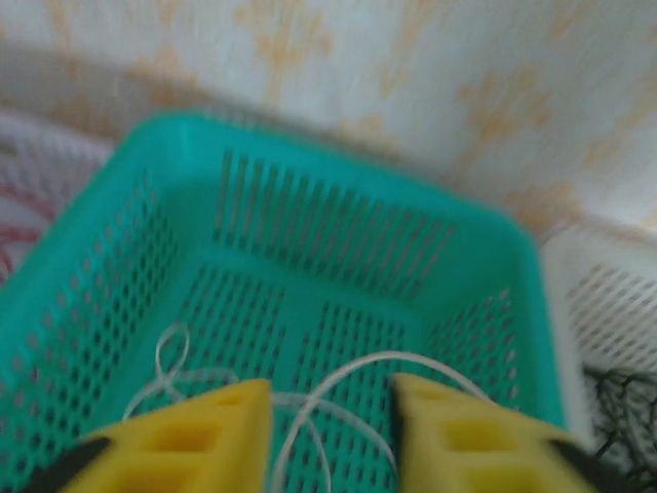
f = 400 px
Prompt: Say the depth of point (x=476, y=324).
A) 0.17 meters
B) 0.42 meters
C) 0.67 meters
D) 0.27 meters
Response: D)

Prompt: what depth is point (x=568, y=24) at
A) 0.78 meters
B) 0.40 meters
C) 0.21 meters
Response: C)

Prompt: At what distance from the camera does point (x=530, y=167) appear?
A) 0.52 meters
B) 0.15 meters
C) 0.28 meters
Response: C)

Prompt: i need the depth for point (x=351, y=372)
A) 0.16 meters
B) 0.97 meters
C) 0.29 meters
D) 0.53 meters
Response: C)

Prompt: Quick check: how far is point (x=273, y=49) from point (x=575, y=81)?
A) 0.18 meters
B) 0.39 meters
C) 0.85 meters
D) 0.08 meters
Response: A)

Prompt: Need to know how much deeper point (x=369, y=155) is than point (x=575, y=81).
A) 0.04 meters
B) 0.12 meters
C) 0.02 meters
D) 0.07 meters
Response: D)

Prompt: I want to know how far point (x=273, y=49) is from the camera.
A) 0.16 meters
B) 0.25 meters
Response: B)

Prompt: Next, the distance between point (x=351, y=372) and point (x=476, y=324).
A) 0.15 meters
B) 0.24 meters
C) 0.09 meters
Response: C)

